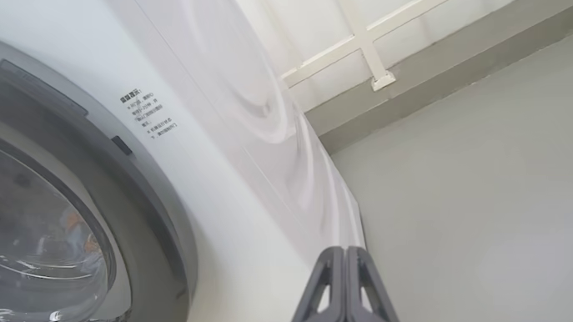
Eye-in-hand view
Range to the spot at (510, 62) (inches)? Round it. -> About 46 inches.
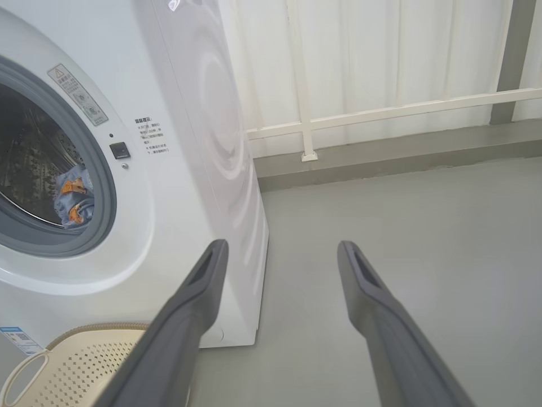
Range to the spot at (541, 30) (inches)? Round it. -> About 43 inches.
